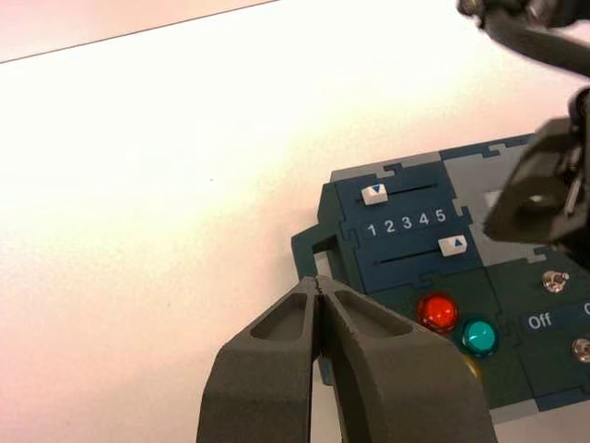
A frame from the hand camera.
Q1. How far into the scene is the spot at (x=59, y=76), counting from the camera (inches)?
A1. 19.3 inches

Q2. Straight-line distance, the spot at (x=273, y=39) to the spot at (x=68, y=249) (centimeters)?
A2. 35.2 centimeters

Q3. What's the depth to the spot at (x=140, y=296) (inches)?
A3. 15.5 inches

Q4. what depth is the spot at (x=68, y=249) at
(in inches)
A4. 16.1 inches

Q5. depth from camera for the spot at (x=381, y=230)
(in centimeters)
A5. 33.1 centimeters

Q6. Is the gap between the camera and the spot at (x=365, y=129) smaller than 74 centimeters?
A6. Yes

